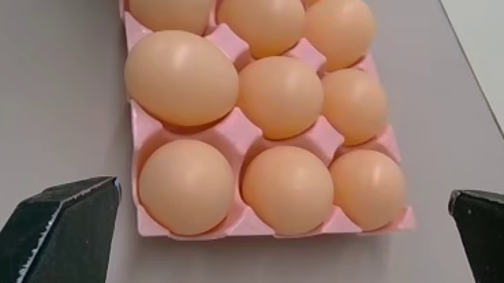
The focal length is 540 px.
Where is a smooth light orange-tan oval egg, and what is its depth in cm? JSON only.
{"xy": [286, 183], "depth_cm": 22.5}
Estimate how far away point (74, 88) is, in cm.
25.2
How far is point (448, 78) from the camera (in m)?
0.379
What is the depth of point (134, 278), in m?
0.221
